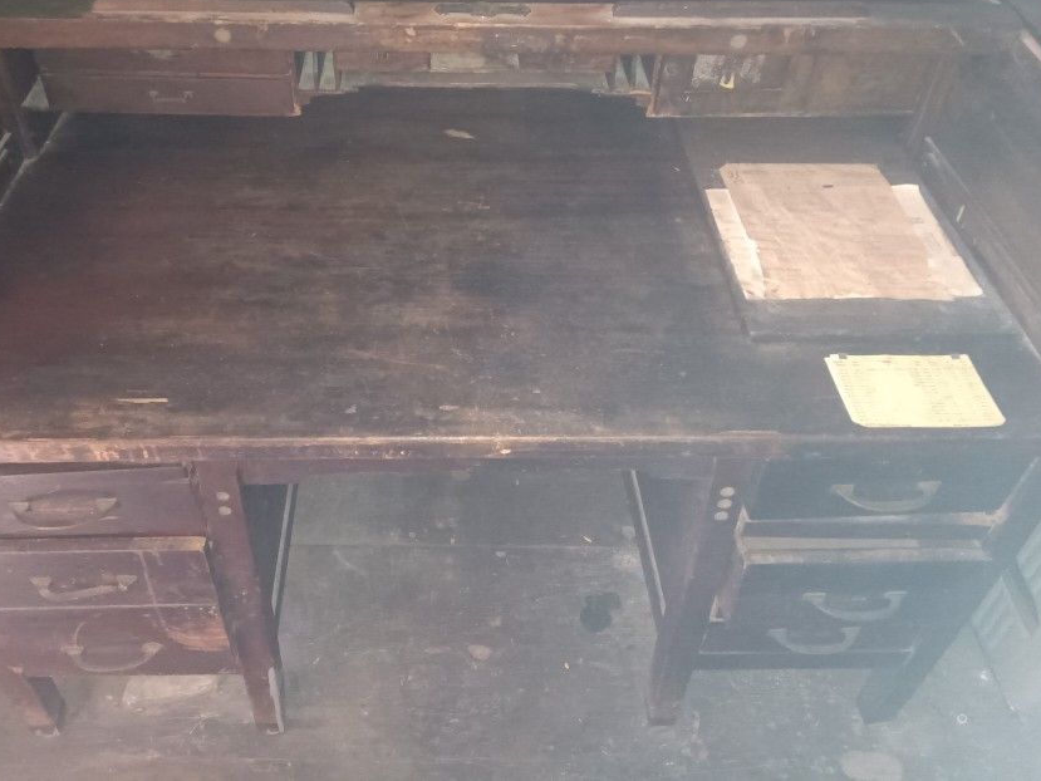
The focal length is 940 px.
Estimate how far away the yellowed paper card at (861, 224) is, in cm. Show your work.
Edges: (706, 190), (982, 293)
Real size ~ 37.6 cm
Size in the image = sqrt((982 - 706)**2 + (293 - 190)**2) = 295 px
Distance from the camera = focal length * real size / size in the image = 940 * 37.6 / 295 = 119.8 cm
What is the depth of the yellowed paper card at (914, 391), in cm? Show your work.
Edges: (824, 358), (1004, 423)
Real size ~ 20.8 cm
Size in the image = sqrt((1004 - 824)**2 + (423 - 358)**2) = 191 px
Distance from the camera = focal length * real size / size in the image = 940 * 20.8 / 191 = 102.4 cm
